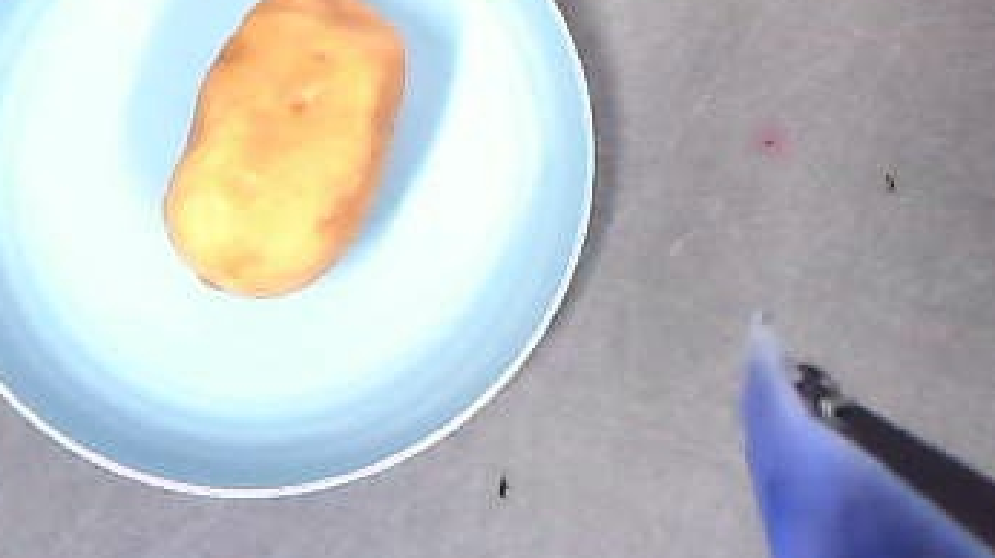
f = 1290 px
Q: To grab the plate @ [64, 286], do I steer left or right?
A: left
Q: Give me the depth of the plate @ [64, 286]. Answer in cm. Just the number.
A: 39.3
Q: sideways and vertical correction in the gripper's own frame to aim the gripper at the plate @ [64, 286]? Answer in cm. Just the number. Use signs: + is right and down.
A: -9.2, 11.2
